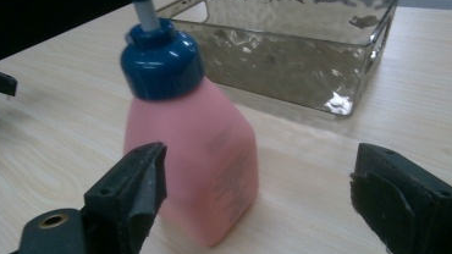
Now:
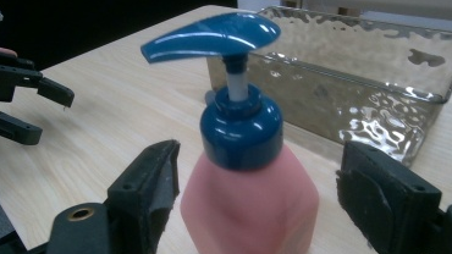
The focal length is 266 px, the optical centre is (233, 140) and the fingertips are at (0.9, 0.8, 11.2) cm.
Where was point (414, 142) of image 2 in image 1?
[353, 90]
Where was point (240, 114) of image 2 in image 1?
[153, 42]
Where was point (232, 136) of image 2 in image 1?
[150, 64]
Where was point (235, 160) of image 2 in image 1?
[156, 90]
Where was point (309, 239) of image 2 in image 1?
[256, 183]
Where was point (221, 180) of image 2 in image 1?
[147, 113]
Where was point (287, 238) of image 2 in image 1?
[222, 170]
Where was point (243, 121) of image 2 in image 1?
[158, 50]
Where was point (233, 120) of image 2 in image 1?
[149, 49]
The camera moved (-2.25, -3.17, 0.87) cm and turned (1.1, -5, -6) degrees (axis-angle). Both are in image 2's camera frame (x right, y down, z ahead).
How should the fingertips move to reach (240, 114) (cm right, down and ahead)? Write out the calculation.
Match in image 1: (153, 42)
Lens distortion: small
With the camera's turn undone = (153, 42) rotated by (-1.1, 5, 6) degrees = (188, 43)
Shift in y = 43 - 114 = -71 px
Pixels from centre = 43 - 140 = -97 px
Depth = (focal length * move down - pixels from centre * move ahead) / shift = (266 * (-3.17) - (-97) * 0.87) / (-71) = (-843.22 - (-84.39)) / (-71) = -758.83 / (-71) = 10.7 cm
Right of the camera = (x - centre x) * depth / focal length = (240 - 233) * 10.7 / 266 = 0.3 cm
Down from the camera = (y - centre y) * depth / focal length = (114 - 140) * 10.7 / 266 = -1.0 cm
Offset = (right, down, depth) - fingertips = (0.3, -1.0, 10.7) - (0.9, 0.8, 11.2) = (-0.6, -1.8, -0.5) cm
Would closing now pinch that exact spot? no
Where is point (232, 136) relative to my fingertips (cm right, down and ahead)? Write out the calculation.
Match in image 1: (150, 64)
Lens distortion: small
With the camera's turn undone = (150, 64) rotated by (-1.1, 5, 6) degrees = (183, 64)
Shift in y = 64 - 136 = -72 px
Pixels from centre = 64 - 140 = -76 px
Depth = (focal length * move down - pixels from centre * move ahead) / shift = (266 * (-3.17) - (-76) * 0.87) / (-72) = (-843.22 - (-66.12)) / (-72) = -777.1 / (-72) = 10.8 cm
Right of the camera = (x - centre x) * depth / focal length = (232 - 233) * 10.8 / 266 = 0.0 cm
Down from the camera = (y - centre y) * depth / focal length = (136 - 140) * 10.8 / 266 = -0.2 cm
Offset = (right, down, depth) - fingertips = (0.0, -0.2, 10.8) - (0.9, 0.8, 11.2) = (-0.9, -1.0, -0.4) cm
Would closing now pinch that exact spot? maybe
